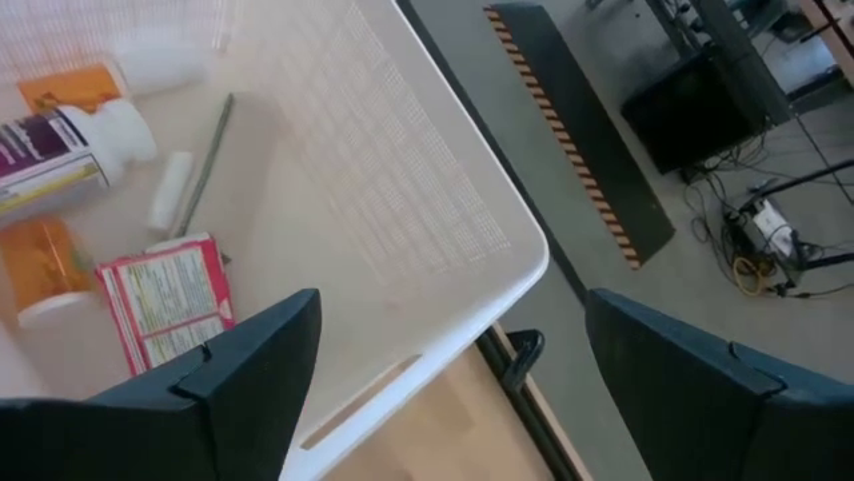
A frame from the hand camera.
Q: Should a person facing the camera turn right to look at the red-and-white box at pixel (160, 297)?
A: yes
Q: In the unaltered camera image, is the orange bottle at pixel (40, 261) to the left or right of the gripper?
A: left
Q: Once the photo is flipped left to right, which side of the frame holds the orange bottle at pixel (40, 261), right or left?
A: right
